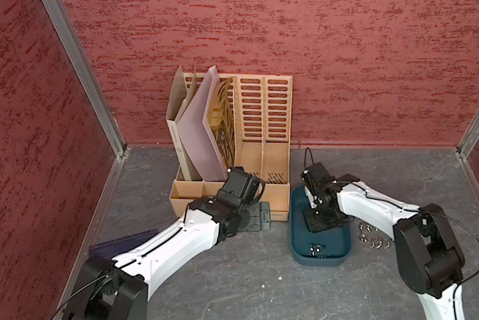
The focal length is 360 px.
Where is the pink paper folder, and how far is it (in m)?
(205, 154), 1.024 m
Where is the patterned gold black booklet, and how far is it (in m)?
(222, 120), 1.029 m
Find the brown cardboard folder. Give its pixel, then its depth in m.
(180, 91), 0.985 m
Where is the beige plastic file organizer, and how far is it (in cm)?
(249, 118), 117.4 cm
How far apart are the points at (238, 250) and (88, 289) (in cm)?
56.2
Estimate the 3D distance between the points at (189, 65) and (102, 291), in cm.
70.8
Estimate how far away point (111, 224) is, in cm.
104.4
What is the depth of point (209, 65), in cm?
101.3
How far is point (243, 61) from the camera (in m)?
1.02
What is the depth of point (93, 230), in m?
1.08
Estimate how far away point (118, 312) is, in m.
0.45
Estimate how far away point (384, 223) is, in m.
0.65
